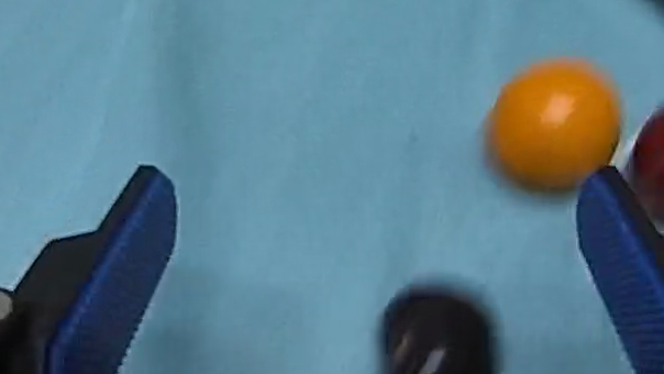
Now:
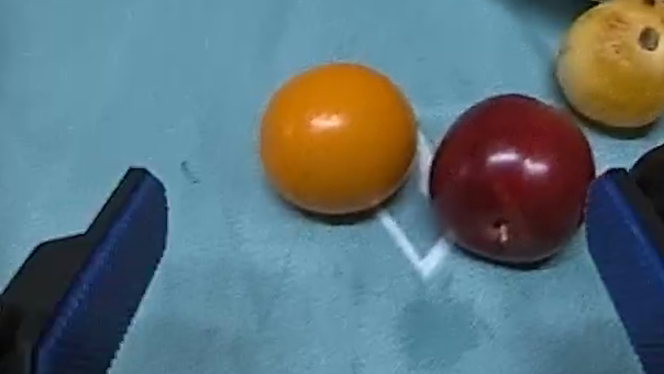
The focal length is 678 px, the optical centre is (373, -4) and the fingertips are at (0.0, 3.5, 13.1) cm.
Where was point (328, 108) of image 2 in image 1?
[559, 96]
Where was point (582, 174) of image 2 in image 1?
out of view
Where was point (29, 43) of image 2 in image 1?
[233, 24]
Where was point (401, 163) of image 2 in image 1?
[610, 147]
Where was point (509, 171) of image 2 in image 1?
out of view
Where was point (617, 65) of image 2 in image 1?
out of view
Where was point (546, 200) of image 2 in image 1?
out of view
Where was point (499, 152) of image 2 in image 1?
out of view
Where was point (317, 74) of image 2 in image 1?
[547, 67]
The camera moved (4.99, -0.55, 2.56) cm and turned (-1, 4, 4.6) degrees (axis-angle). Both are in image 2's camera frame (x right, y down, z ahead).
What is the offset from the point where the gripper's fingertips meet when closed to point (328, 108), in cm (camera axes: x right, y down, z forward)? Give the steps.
Match in image 1: (559, 96)
Lens distortion: small
Corrected for the turn = (559, 96) rotated by (1, -4, -4.6) degrees = (515, 69)
Shift in x = 515 - 328 = 187 px
Pixels from centre = 515 - 373 = 142 px
Depth = (focal length * move right - pixels from centre * move ahead) / shift = (678 * 4.99 - 142 * 2.56) / 187 = (3383.22 - 363.52) / 187 = 3019.7 / 187 = 16.1 cm
Right of the camera = (x - centre x) * depth / focal length = (328 - 373) * 16.1 / 678 = -1.1 cm
Down from the camera = (y - centre y) * depth / focal length = (108 - (-4)) * 16.1 / 678 = 2.7 cm
From the fingertips = (right, down, depth) - fingertips = (-1.1, 2.7, 16.1) - (0.0, 3.5, 13.1) = (-1.1, -0.8, 3.0) cm
Would closing now pinch that exact spot? no
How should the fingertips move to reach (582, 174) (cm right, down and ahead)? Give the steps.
Match in image 1: out of view, so can't triangulate
Estimated depth: about 14.2 cm
Right of the camera: about 4.6 cm
Down from the camera: about 4.0 cm
From the fingertips = (right, down, depth) - fingertips = (4.6, 4.0, 14.2) - (0.0, 3.5, 13.1) = (4.6, 0.5, 1.1) cm
Would closing now pinch that exact spot? maybe
